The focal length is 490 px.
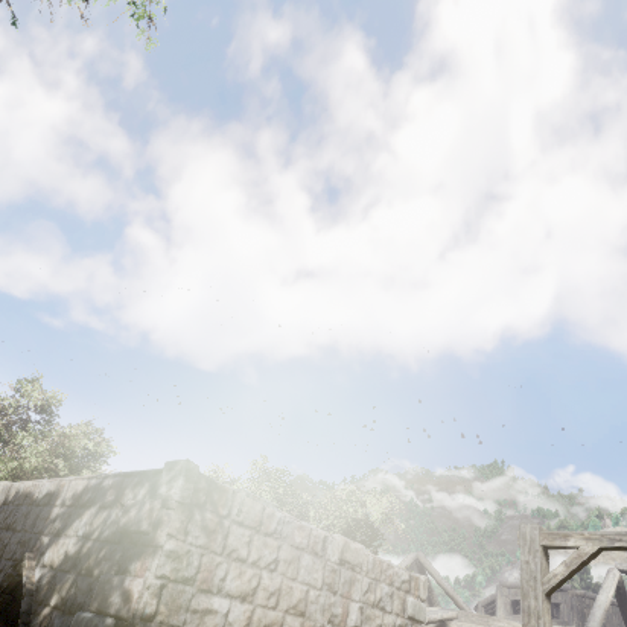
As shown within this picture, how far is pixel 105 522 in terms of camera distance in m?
5.90

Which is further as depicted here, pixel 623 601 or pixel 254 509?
pixel 623 601

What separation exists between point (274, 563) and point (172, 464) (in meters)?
2.00

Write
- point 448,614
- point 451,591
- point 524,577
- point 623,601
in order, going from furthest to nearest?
point 451,591 → point 623,601 → point 448,614 → point 524,577

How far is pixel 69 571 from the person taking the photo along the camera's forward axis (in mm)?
5797

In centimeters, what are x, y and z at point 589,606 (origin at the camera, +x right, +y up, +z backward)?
(1736, -1862, -2951)

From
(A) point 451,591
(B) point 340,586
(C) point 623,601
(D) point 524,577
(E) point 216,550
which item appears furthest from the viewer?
(A) point 451,591

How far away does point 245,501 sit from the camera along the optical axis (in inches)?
240

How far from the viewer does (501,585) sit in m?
31.2

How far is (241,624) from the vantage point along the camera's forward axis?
5.53 meters

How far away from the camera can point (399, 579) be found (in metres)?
8.29

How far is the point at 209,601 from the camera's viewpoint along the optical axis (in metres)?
5.29

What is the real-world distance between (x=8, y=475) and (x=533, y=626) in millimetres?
11688

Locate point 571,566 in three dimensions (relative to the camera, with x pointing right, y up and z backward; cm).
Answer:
(345, -344, -633)

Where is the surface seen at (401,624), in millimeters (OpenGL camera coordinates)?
(1503, -5424, -7984)

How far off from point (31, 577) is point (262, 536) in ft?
10.6

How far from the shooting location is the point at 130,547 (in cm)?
531

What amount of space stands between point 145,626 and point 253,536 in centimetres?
170

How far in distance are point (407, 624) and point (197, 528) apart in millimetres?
5008

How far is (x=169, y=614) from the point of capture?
16.0 feet

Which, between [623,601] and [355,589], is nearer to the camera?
[355,589]

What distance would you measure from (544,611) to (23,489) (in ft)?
27.5

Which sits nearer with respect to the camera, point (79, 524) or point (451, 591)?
point (79, 524)
